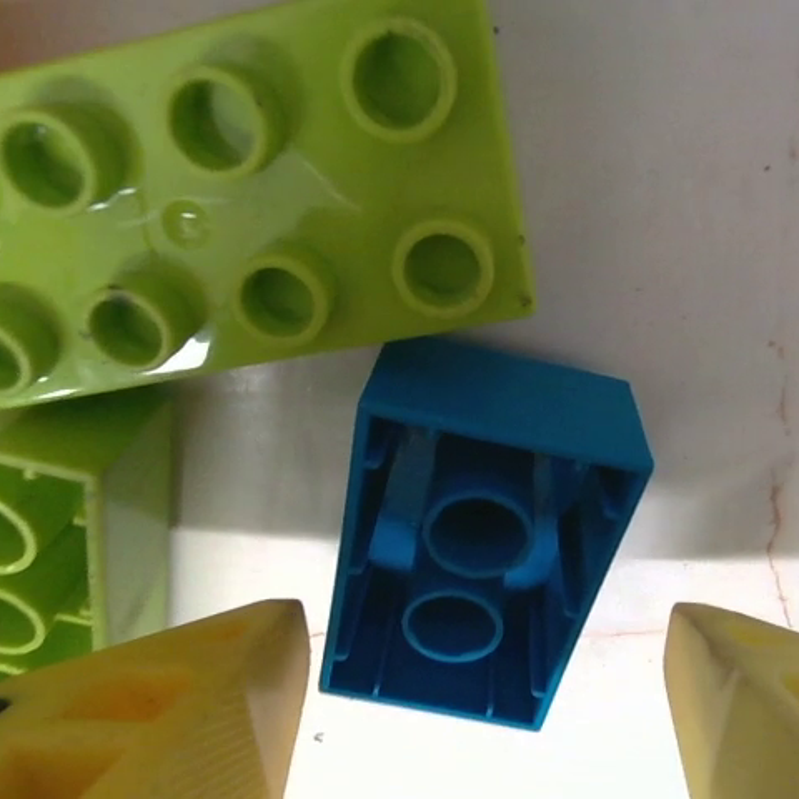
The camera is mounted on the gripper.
How much jaw opening does the small blue brick near (503, 466) require (cm)?
Answer:
My estimate is 3.1 cm.
What is the depth value of the lime green brick near (280, 182) (cm)?
Answer:
The camera is 5.8 cm from the lime green brick near (280, 182).
The small blue brick near (503, 466), length end to end (cm)?
Answer:
That's around 5.0 cm.
How far from the camera would you say the small blue brick near (503, 466) is (cm)?
Answer:
That's 7.6 cm.
